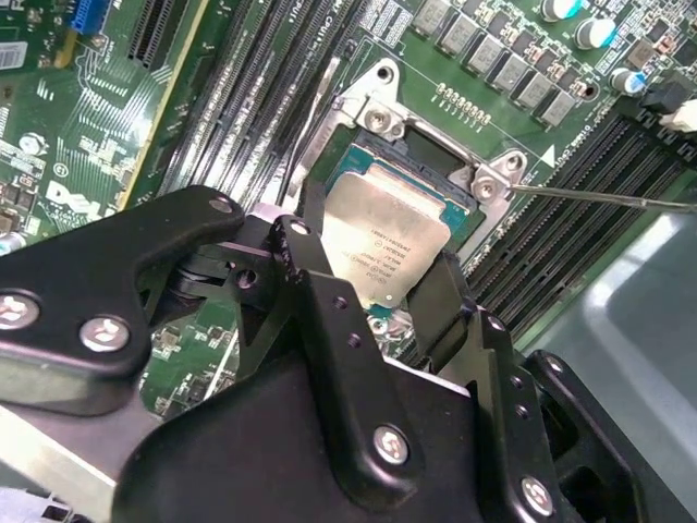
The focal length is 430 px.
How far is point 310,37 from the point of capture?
0.14 m

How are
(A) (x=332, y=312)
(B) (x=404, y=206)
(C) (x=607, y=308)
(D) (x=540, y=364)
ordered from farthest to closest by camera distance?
(C) (x=607, y=308) → (B) (x=404, y=206) → (D) (x=540, y=364) → (A) (x=332, y=312)

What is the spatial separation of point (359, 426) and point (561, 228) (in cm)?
13.6

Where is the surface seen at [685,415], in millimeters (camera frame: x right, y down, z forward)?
(103, 47, 129)

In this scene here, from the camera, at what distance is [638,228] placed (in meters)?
0.17

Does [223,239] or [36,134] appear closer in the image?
[223,239]

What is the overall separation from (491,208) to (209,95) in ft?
0.35

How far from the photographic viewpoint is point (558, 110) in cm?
14.2

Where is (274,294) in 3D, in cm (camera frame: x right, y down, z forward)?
(-1.8, 0.9, 10.6)

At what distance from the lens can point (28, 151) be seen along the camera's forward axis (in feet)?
0.49

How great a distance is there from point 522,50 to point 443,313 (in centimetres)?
8.8

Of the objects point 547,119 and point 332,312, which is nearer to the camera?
point 332,312

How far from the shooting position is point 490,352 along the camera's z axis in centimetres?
10.0

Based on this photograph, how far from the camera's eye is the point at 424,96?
14.5cm

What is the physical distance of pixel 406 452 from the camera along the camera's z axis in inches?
2.43

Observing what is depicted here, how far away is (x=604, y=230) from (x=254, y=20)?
149mm

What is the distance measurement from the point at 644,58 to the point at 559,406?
0.380ft

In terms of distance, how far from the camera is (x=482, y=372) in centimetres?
9.6

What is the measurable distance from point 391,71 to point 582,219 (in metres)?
0.09

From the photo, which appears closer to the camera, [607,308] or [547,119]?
[547,119]

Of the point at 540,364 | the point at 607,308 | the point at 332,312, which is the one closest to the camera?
the point at 332,312

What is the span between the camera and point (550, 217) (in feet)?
0.54

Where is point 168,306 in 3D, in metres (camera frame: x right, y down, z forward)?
(-0.040, 0.011, 0.096)
